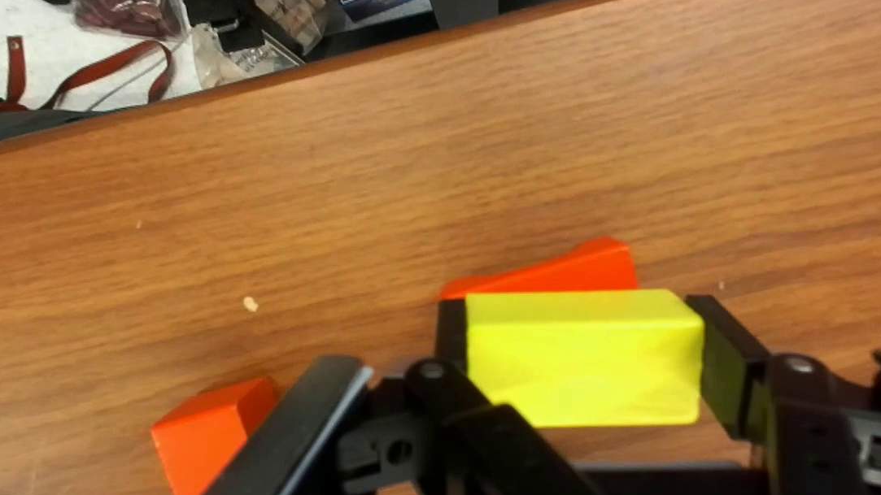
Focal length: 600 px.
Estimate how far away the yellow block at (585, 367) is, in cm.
16.2
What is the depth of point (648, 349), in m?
0.153
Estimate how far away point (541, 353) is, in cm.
15.3
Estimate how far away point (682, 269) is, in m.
0.206
